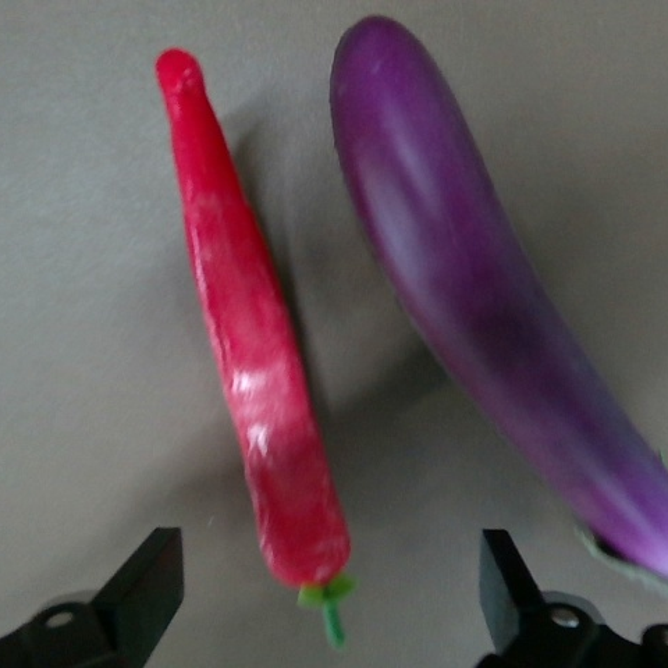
Operator: What's the distance between the gripper's fingertips and the chili at x=251, y=334? [inches]
Robot: 2.7
